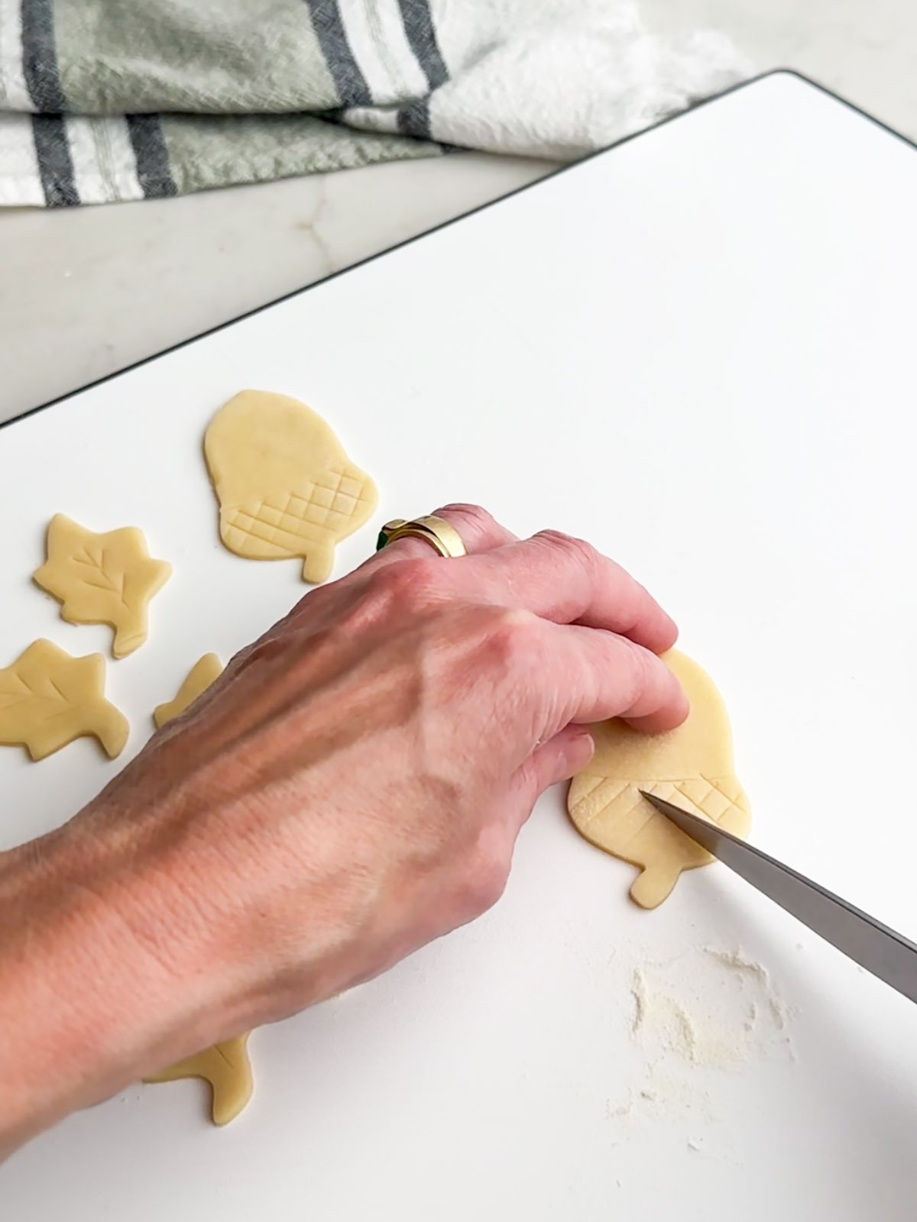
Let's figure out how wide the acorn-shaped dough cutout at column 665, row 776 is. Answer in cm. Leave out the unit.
6.4
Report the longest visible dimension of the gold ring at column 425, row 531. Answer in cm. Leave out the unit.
2.2
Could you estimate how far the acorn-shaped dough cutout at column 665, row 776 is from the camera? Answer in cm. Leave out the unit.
47.3
